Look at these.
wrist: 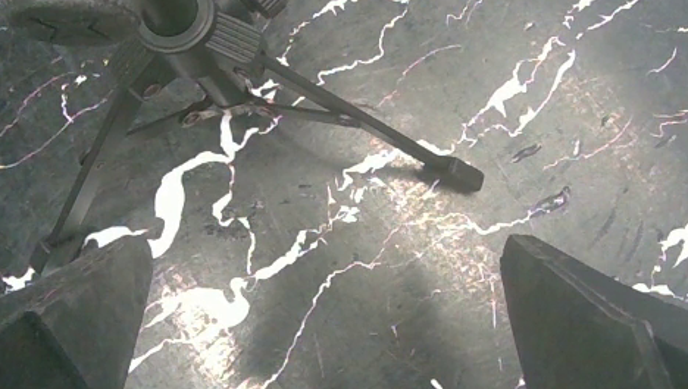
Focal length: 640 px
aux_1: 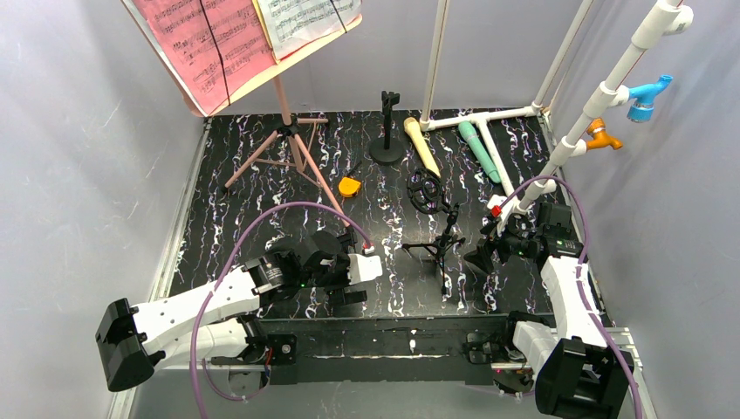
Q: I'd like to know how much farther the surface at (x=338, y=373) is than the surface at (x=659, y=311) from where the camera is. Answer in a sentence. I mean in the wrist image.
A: The surface at (x=338, y=373) is farther from the camera than the surface at (x=659, y=311) by 147 mm.
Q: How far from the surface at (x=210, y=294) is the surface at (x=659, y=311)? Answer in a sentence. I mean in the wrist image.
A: Going straight from the surface at (x=659, y=311) to the surface at (x=210, y=294) covers 182 mm.
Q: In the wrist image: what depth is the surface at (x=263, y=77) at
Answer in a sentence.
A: In camera coordinates, the surface at (x=263, y=77) has a depth of 257 mm.
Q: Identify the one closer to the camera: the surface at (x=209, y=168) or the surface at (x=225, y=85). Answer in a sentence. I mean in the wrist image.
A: In the depth comparison of the surface at (x=209, y=168) and the surface at (x=225, y=85), the closer one is the surface at (x=225, y=85).
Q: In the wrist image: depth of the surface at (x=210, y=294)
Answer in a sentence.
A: In camera coordinates, the surface at (x=210, y=294) has a depth of 246 mm.
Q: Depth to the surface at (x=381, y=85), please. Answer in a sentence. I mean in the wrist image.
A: The range from the camera to the surface at (x=381, y=85) is 255 mm.
